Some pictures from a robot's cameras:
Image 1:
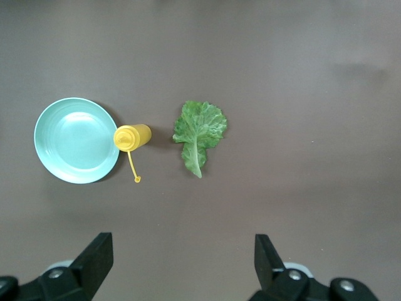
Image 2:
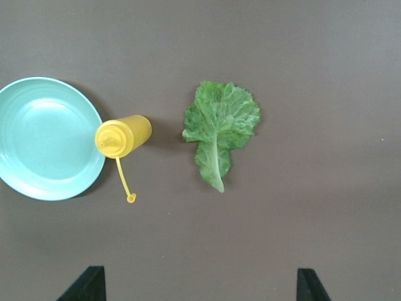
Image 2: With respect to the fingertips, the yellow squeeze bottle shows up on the left side of the frame.
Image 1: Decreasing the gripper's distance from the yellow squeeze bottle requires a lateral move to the left.
